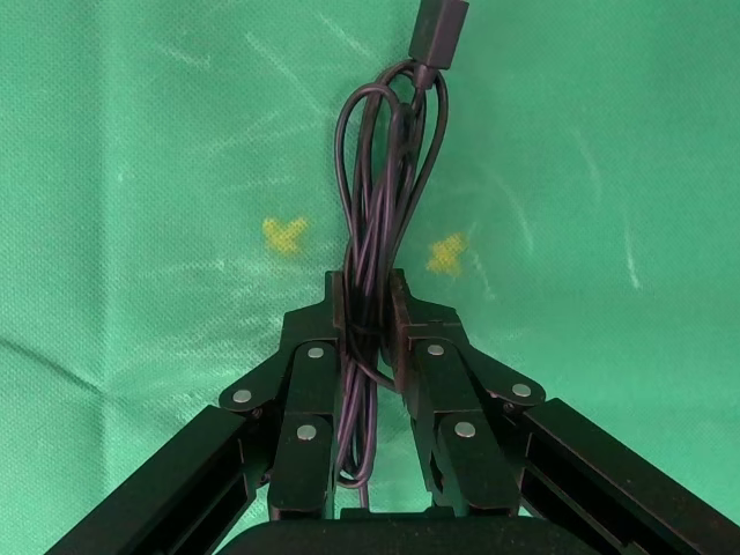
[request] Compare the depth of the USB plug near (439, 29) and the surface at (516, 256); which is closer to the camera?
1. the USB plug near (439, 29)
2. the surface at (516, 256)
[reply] 1
